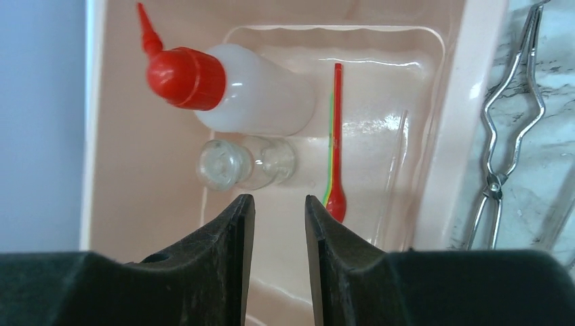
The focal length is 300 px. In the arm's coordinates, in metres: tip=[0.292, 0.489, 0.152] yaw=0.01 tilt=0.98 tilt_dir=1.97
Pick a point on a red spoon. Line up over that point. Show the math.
Red spoon: pixel (336, 205)
Going straight down, the gripper lands at: (353, 186)
Error right in the image ≈ -0.013 m
Error up in the image ≈ -0.017 m
Image right, in the arm's axes = (cos(yaw), sin(yaw)) = (cos(0.01), sin(0.01)) = (1.000, 0.010)
Image up, in the arm's axes = (-sin(yaw), cos(yaw)) = (-0.010, 1.000)
Move = error right × image right + error up × image up = -0.013 × (1.000, 0.010) + (-0.017) × (-0.010, 1.000) = (-0.013, -0.017) m
New position = tip + move = (0.292, 0.489) + (-0.013, -0.017) = (0.279, 0.472) m
Distance to move = √((-0.013)² + (-0.017)²) = 0.021 m
Lined up already (within 0.02 m)? 0.021 ≥ 0.02, so no
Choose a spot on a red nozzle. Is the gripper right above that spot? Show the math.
Red nozzle: pixel (184, 74)
Going straight down, the gripper lands at: (353, 186)
Error right in the image ≈ -0.043 m
Error up in the image ≈ 0.065 m
Image right, in the arm's axes = (cos(yaw), sin(yaw)) = (cos(0.01), sin(0.01)) = (1.000, 0.010)
Image up, in the arm's axes = (-sin(yaw), cos(yaw)) = (-0.010, 1.000)
Move = error right × image right + error up × image up = -0.043 × (1.000, 0.010) + 0.065 × (-0.010, 1.000) = (-0.044, 0.065) m
New position = tip + move = (0.292, 0.489) + (-0.044, 0.065) = (0.248, 0.554) m
Distance to move = √((-0.044)² + 0.065²) = 0.078 m
Lined up (within 0.02 m)? 0.078 ≥ 0.02, so no
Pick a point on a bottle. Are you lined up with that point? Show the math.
Bottle: pixel (246, 96)
Going straight down, the gripper lands at: (353, 186)
Error right in the image ≈ -0.035 m
Error up in the image ≈ 0.061 m
Image right, in the arm's axes = (cos(yaw), sin(yaw)) = (cos(0.01), sin(0.01)) = (1.000, 0.010)
Image up, in the arm's axes = (-sin(yaw), cos(yaw)) = (-0.010, 1.000)
Move = error right × image right + error up × image up = -0.035 × (1.000, 0.010) + 0.061 × (-0.010, 1.000) = (-0.036, 0.061) m
New position = tip + move = (0.292, 0.489) + (-0.036, 0.061) = (0.256, 0.550) m
Distance to move = √((-0.036)² + 0.061²) = 0.071 m
Lined up (within 0.02 m)? 0.071 ≥ 0.02, so no
